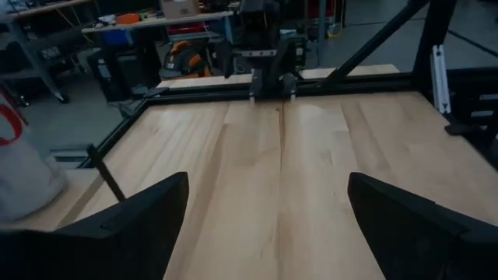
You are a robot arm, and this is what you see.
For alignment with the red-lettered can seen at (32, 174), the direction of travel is left.
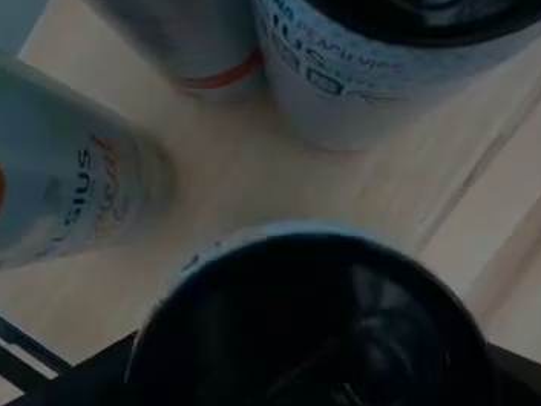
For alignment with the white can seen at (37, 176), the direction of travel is left.
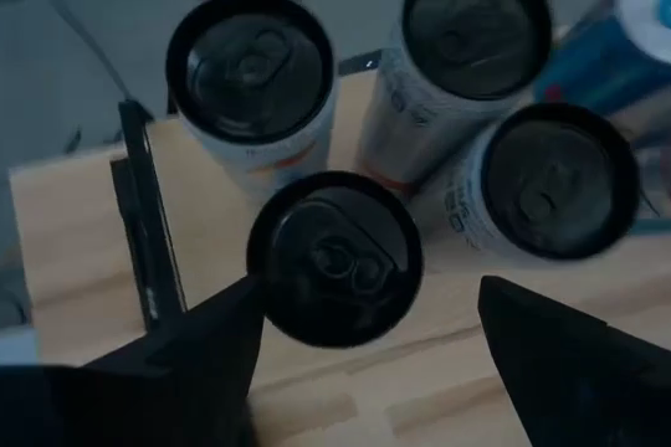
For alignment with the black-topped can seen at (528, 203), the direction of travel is right.
